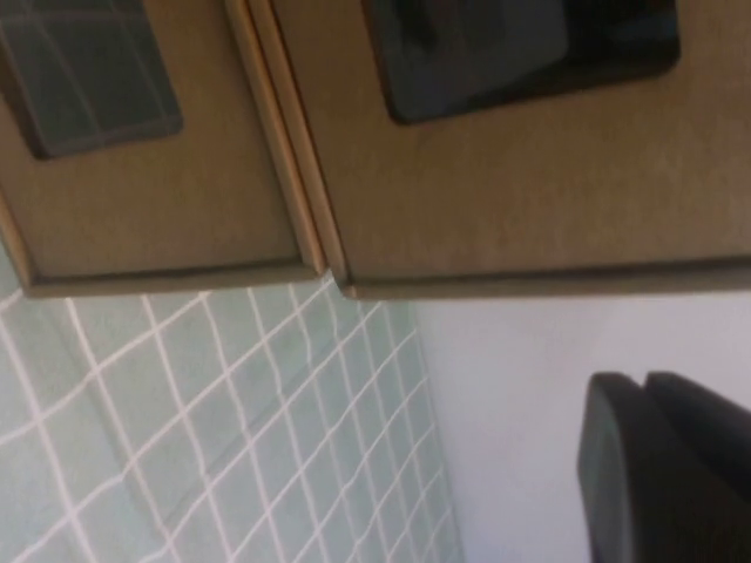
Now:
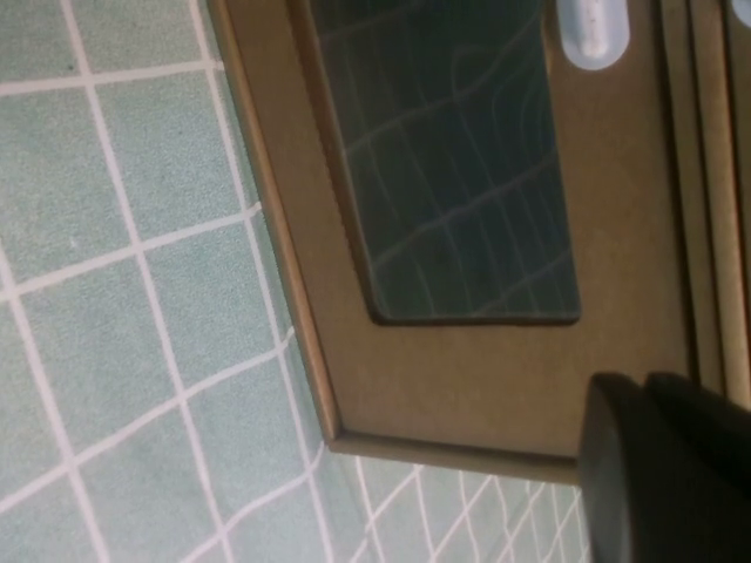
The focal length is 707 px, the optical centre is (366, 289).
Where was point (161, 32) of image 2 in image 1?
out of view
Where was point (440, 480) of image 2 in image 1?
[190, 341]
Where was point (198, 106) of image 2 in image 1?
out of view
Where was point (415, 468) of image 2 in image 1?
[153, 325]
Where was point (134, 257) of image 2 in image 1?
out of view
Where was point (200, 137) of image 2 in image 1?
out of view
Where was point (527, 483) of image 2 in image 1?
[307, 355]
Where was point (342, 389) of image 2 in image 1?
[24, 233]
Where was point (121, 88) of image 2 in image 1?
out of view
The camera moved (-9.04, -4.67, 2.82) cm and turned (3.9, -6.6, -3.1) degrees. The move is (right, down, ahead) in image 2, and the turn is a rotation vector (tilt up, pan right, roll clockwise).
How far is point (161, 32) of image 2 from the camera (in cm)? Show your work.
In image 1: out of view, so can't triangulate
Depth ≈ 22.1 cm
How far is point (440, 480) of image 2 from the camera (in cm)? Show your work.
In image 1: (190, 341)
Lens distortion: small
With the camera's turn undone = (190, 341) rotated by (-3.9, 6.6, 3.1) degrees = (270, 381)
Parallax in x = 270 − 440 = -170 px
Pixels from centre = 270 − 366 = -96 px
Depth = (focal length × move right − pixels from centre × move ahead) / parallax = (707 × (-9.04) − (-96) × 2.82) / (-170) = (-6391.28 − (-270.72)) / (-170) = -6120.56 / (-170) = 36.0 cm
